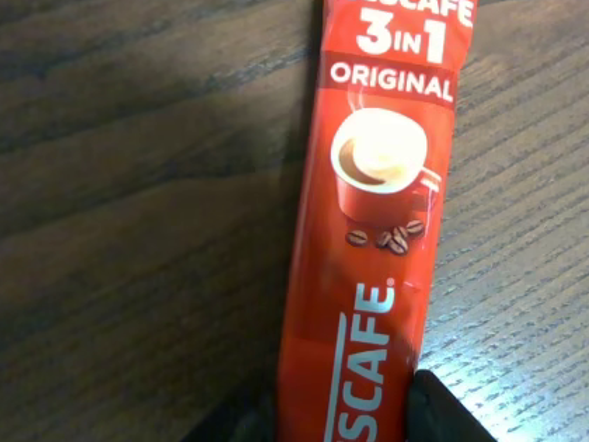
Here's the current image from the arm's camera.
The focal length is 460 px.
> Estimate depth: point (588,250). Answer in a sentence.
The distance from the camera to point (588,250) is 103 millimeters.
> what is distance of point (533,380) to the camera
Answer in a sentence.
The estimated depth of point (533,380) from the camera is 102 millimeters.
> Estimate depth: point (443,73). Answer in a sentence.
The range from the camera to point (443,73) is 87 millimeters.
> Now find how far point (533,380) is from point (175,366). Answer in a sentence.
Measured in 3D, the distance from point (175,366) to point (533,380) is 82 millimeters.
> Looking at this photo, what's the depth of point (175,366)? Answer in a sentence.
The camera is separated from point (175,366) by 97 millimeters.
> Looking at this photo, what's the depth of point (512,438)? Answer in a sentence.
Seen from the camera, point (512,438) lies at a depth of 102 millimeters.
